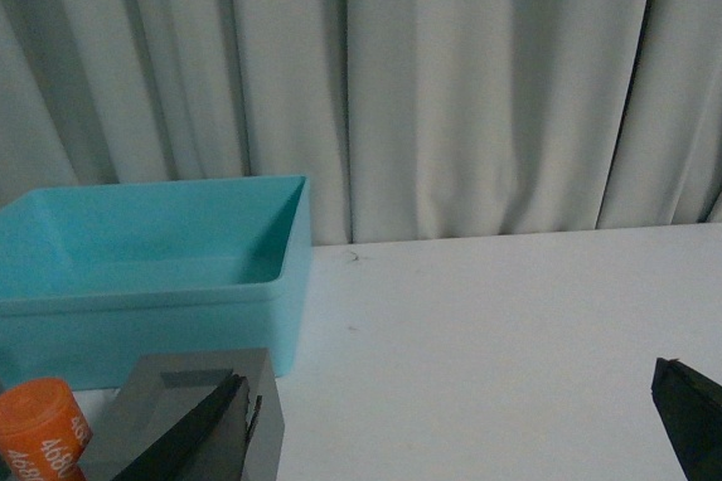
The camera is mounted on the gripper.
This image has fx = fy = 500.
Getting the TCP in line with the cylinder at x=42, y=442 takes 224 millimetres left and 178 millimetres down.
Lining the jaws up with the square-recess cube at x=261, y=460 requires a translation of 92 millimetres left and 198 millimetres down.
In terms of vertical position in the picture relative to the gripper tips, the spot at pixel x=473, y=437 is further down.
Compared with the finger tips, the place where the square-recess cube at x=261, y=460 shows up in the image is lower.
